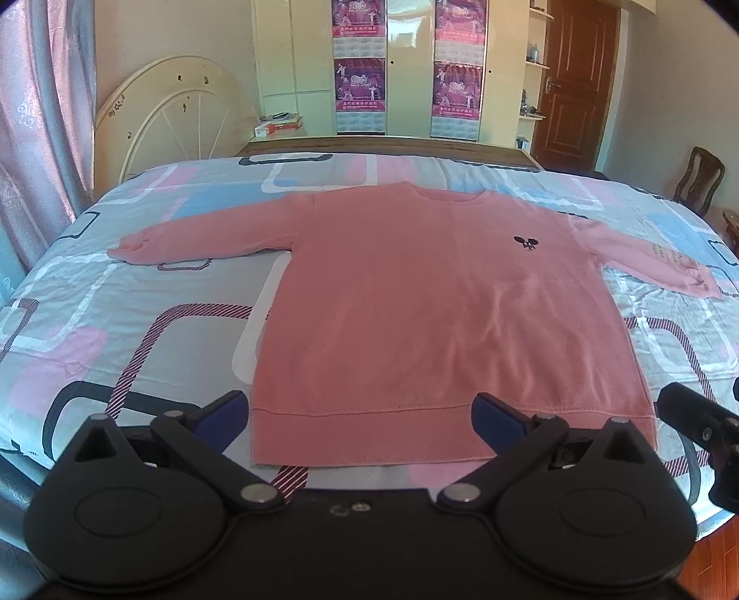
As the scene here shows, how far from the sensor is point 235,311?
42.9 cm

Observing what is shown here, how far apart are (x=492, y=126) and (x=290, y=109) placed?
5.426 ft

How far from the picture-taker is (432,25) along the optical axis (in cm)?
184.1

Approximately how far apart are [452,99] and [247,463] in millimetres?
2812

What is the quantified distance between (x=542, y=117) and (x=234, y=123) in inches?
102.95

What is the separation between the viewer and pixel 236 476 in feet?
0.21

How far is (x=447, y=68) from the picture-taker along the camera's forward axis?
2.08 meters

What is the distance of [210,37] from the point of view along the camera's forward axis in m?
1.38

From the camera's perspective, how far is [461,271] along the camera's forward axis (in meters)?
0.47

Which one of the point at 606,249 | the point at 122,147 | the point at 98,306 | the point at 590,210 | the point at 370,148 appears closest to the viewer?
the point at 98,306

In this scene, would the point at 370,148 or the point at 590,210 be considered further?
the point at 370,148

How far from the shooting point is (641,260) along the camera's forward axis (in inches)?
19.63

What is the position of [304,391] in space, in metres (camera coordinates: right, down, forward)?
(-0.058, 0.078, 0.338)

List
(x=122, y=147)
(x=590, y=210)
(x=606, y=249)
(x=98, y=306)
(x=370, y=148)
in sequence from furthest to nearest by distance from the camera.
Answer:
(x=370, y=148)
(x=122, y=147)
(x=590, y=210)
(x=606, y=249)
(x=98, y=306)

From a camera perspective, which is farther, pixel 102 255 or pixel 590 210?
pixel 590 210

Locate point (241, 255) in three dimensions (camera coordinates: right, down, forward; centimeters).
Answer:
(-19.2, -9.1, 51.8)

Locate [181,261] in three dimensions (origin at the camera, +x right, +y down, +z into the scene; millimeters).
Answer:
(-301, -86, 512)

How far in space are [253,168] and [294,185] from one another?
17.8 centimetres

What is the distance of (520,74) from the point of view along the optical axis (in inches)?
80.25

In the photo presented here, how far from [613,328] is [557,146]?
3.41 metres

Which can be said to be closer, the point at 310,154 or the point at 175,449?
the point at 175,449

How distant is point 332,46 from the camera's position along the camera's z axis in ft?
6.62

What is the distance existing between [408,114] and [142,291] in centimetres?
256.3
